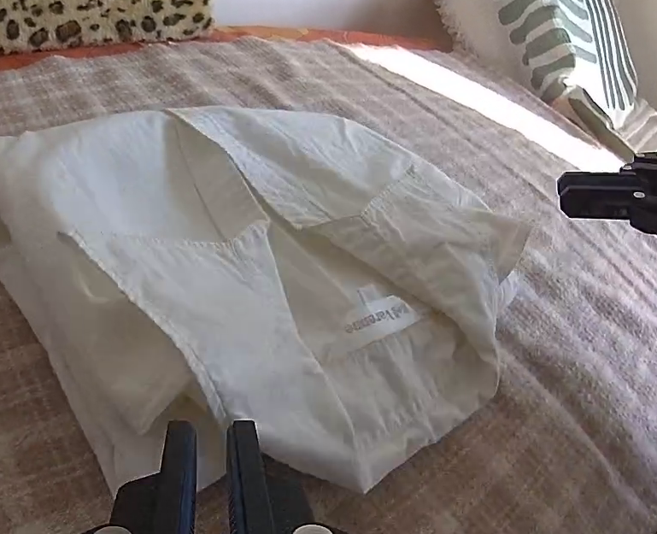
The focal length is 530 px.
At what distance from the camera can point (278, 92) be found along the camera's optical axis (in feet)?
1.477

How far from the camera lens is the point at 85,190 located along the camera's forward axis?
19.4cm

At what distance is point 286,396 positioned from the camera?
0.546 feet

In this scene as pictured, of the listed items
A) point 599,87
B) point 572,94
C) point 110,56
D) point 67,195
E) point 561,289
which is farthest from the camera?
point 599,87

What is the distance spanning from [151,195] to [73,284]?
7.1cm

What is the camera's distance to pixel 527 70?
2.782ft

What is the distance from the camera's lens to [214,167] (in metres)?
0.258

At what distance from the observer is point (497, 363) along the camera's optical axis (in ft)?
0.814

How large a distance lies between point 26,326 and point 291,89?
349 mm

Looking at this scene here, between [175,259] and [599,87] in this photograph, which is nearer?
[175,259]

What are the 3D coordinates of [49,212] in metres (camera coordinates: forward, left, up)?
(0.174, 0.102, 0.022)

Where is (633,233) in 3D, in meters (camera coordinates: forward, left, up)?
(0.519, -0.347, 0.041)

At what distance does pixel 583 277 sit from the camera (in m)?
0.396

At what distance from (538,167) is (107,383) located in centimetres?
52.4

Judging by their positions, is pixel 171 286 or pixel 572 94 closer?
pixel 171 286

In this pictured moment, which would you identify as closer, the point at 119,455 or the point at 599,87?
the point at 119,455

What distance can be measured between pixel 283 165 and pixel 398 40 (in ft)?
1.984

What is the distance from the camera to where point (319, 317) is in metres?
0.215

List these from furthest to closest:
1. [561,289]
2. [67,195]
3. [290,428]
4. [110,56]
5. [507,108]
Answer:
1. [507,108]
2. [110,56]
3. [561,289]
4. [67,195]
5. [290,428]

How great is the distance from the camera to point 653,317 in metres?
0.400

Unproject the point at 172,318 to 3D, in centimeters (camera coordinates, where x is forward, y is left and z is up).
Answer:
(15.7, 4.8, -1.6)

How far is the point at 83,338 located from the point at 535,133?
63.7 cm

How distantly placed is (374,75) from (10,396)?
1.713ft
